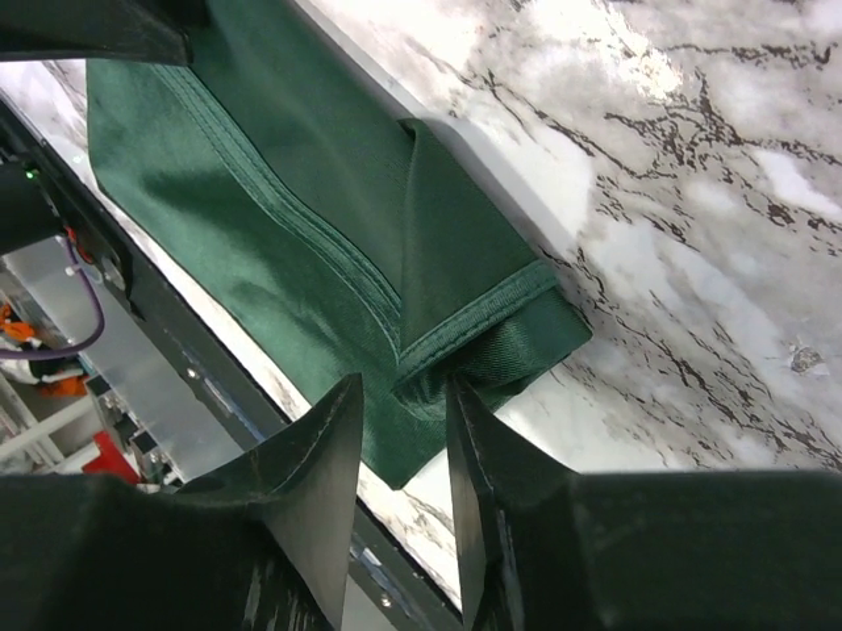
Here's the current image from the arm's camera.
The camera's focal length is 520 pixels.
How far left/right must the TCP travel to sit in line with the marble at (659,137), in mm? 54 right
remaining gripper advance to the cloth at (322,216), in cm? 6.2
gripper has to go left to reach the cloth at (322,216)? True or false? true
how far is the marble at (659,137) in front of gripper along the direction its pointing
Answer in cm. 1.4
